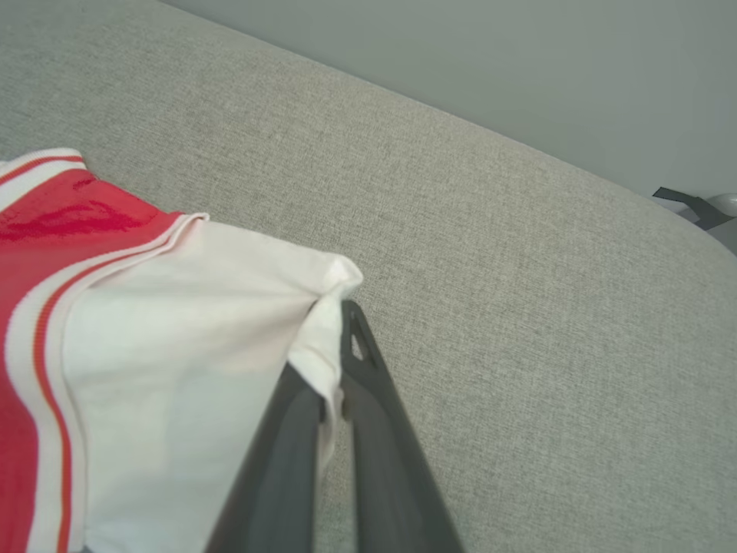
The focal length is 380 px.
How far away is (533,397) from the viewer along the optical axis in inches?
7.51

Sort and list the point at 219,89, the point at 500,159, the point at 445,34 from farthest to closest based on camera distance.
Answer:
the point at 445,34 → the point at 500,159 → the point at 219,89

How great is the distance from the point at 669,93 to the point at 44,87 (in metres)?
0.511

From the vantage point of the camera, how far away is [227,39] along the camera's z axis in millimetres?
220

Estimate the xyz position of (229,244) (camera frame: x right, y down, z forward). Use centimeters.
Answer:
(-5.7, -1.3, 14.9)

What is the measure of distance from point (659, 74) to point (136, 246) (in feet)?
1.529

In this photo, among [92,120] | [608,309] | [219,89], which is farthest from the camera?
[608,309]

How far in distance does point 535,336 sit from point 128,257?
195mm

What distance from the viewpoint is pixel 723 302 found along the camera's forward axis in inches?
10.23

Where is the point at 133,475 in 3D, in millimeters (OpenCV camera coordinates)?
(-81, 69, 119)

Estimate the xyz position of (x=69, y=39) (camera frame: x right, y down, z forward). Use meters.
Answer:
(-0.165, -0.132, 0.182)

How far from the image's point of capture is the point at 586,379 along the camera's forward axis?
20.3cm

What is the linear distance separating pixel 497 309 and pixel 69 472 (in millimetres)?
194

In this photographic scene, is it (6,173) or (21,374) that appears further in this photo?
(6,173)

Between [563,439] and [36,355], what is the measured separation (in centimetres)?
22.6

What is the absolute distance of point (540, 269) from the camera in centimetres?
21.8

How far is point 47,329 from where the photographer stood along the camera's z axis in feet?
0.385

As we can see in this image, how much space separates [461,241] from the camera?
0.685 ft

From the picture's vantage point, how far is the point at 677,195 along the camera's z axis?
502 millimetres

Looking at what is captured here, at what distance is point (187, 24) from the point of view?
0.215 m

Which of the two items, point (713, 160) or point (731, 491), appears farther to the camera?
point (713, 160)

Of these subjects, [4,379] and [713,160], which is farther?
[713,160]

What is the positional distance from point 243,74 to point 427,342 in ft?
0.600
